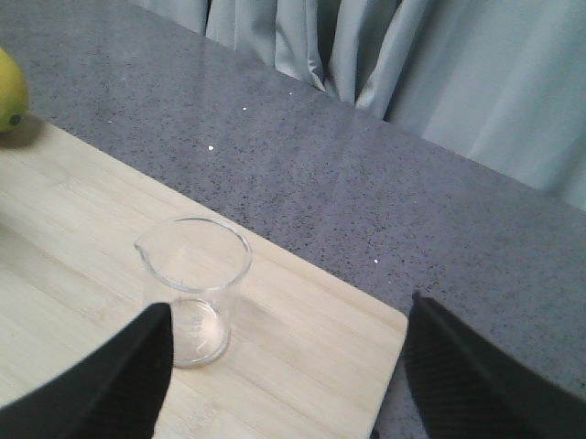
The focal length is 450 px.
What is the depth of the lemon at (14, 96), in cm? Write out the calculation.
Real size ≈ 5.1 cm
Opposite edges: (14, 59), (14, 128)
Size in the image = 128 − 59 = 69 px
Depth = focal length × real size / size in the image = 450 × 5.1 / 69 = 33.3 cm
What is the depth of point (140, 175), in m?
0.339
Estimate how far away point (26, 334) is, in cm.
22.0
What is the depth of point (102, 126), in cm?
41.0
